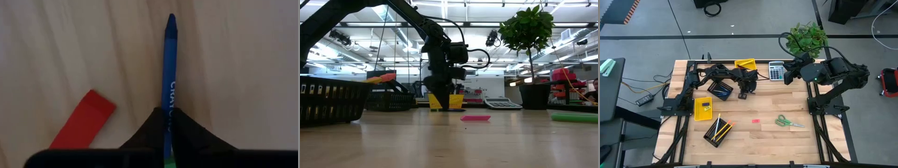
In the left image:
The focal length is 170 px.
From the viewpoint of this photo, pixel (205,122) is 0.108 m away.
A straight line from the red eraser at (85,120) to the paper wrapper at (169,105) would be 0.050 m long.
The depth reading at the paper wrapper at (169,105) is 0.099 m.
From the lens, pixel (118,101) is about 0.106 m away.
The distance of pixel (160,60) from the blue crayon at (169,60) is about 0.015 m.
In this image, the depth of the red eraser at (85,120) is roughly 0.099 m.
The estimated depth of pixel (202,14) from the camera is 0.101 m.
